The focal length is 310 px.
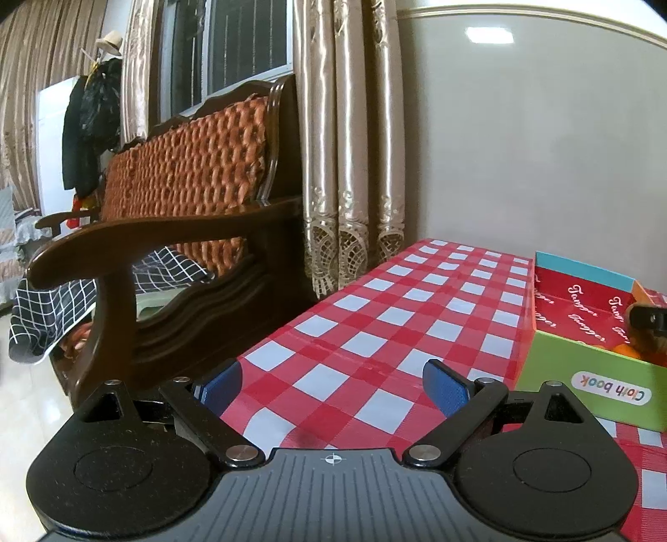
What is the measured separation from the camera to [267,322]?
28.72 inches

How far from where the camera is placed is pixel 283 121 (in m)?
0.648

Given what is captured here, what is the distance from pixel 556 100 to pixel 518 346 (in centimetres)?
51.6

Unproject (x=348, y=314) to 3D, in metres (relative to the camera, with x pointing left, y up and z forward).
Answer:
(-0.017, -0.028, 0.337)

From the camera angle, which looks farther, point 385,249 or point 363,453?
point 385,249

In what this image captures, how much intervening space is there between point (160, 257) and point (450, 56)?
954 millimetres

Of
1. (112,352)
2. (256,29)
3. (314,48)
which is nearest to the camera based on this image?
(112,352)

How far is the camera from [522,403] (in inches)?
3.16

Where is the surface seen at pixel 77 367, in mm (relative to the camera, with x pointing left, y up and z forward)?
(444, -139, 394)

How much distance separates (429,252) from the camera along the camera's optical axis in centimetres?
53.5

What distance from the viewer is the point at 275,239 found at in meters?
0.700

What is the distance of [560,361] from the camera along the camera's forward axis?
174mm

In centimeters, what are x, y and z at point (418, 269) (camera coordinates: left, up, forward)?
(-12.9, 2.8, 46.0)

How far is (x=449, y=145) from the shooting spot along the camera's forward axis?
22.98 inches

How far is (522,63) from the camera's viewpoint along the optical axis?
0.417 metres

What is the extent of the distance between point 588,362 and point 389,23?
2.224ft

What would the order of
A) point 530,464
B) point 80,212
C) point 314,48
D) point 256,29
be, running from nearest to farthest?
point 530,464
point 314,48
point 256,29
point 80,212

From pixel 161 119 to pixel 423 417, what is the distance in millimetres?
1910

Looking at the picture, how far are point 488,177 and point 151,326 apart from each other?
0.735 metres

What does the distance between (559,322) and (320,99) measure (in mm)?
569

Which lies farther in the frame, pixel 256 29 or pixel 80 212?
pixel 80 212

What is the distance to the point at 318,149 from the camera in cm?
58.7

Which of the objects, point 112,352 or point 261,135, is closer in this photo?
point 112,352
